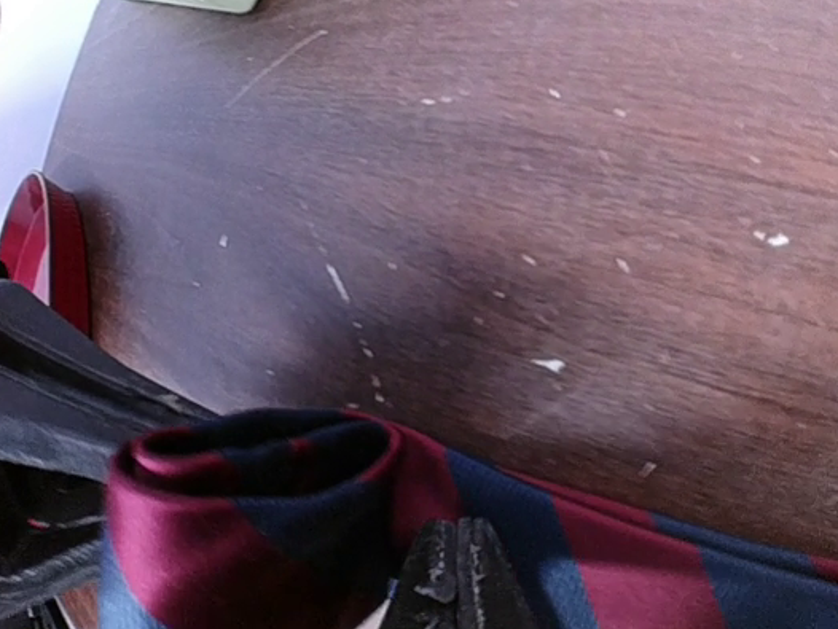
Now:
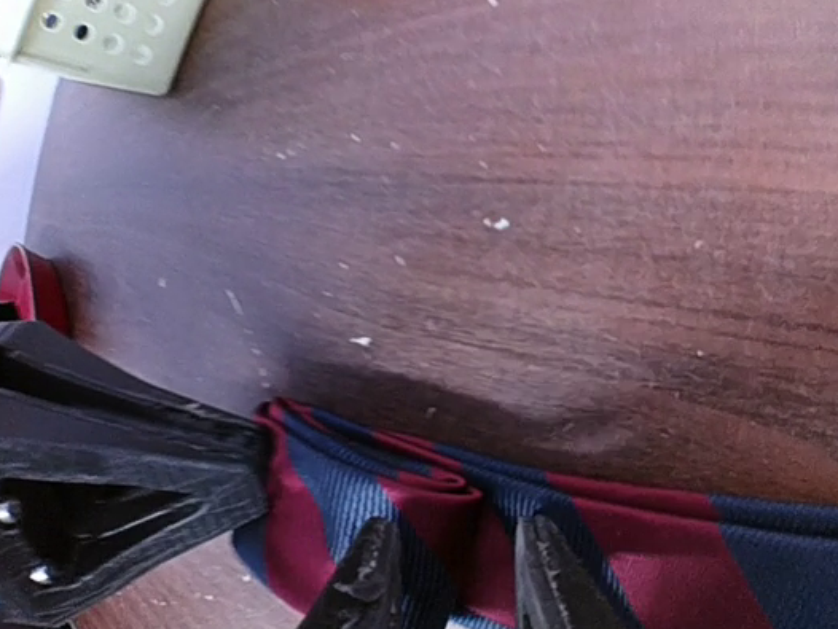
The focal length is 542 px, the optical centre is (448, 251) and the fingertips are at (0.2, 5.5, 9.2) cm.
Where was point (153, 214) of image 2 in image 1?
[216, 154]
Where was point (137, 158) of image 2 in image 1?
[199, 85]
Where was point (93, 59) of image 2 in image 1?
out of view
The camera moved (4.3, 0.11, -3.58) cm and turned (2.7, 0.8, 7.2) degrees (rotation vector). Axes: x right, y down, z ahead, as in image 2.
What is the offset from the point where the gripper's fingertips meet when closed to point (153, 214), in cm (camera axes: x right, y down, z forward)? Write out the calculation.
Same point in image 1: (216, 154)
Lens distortion: too large to triangulate
Depth ≈ 22.2 cm
Right of the camera ≈ -13.4 cm
Down from the camera ≈ -1.7 cm
Offset = (right, down, depth) − fingertips = (-13.4, -1.7, 22.2) − (0.2, 5.5, 9.2) = (-13.6, -7.2, 13.0) cm
Between the fingers? no
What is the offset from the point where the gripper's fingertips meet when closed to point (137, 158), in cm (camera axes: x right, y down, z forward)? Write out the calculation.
Same point in image 1: (199, 85)
Lens distortion: too large to triangulate
Depth ≈ 24.5 cm
Right of the camera ≈ -16.0 cm
Down from the camera ≈ -4.8 cm
Offset = (right, down, depth) − fingertips = (-16.0, -4.8, 24.5) − (0.2, 5.5, 9.2) = (-16.2, -10.3, 15.3) cm
Between the fingers? no
